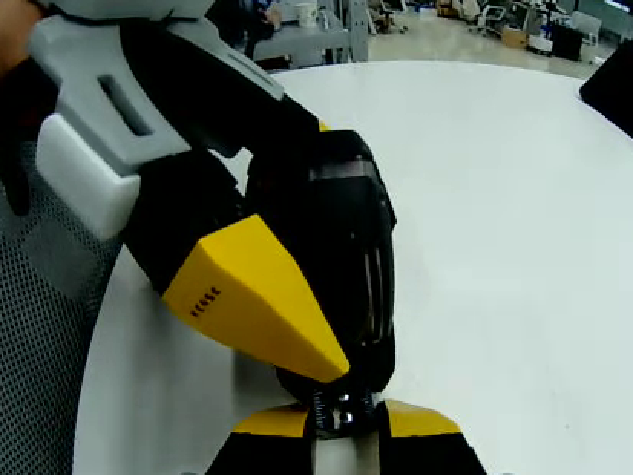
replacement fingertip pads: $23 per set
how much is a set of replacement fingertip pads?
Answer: $23
Guess how far pixel <462, 330> is from the lens. Answer in a sentence.
Answer: The depth is 14.0cm.
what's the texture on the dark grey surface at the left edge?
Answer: a fine mesh
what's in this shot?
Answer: A wrist or gripper camera view of a black, yellow and grey mechanical object above a white table, with black-and-yellow gripper tips at the bottom edge and a cluttered workspace in the background.
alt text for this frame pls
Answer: A black, yellow and grey device over a round white table, with an office-like room behind.
How far into the scene is the tape measure at <339, 235>, counting from the camera? Tell me briefly.
Answer: 9.1cm.
